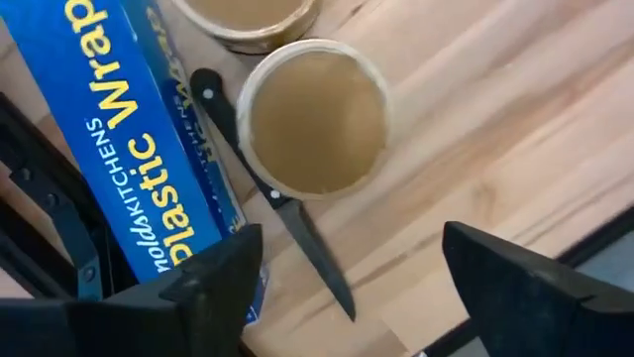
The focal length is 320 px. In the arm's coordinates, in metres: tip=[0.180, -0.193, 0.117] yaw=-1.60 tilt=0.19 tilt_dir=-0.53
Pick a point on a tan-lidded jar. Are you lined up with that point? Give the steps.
Tan-lidded jar: pixel (315, 128)
Where the gripper would land: (317, 176)
Gap right in the picture ≈ -0.010 m
Gap up in the picture ≈ 0.036 m
Picture right, in the arm's axes = (cos(yaw), sin(yaw)) = (cos(-1.60), sin(-1.60)) = (-0.029, -1.000)
Picture up, in the arm's axes = (-sin(yaw), cos(yaw)) = (1.000, -0.029)
Move = gap right × picture right + gap up × picture up = -0.010 × (-0.029, -1.000) + 0.036 × (1.000, -0.029) = (0.036, 0.009) m
Goal = tip + move = (0.180, -0.193) + (0.036, 0.009) = (0.216, -0.184) m
Length of the move = √(0.036² + 0.009²) = 0.037 m
Lined up (within 0.02 m)? 0.037 ≥ 0.02, so no
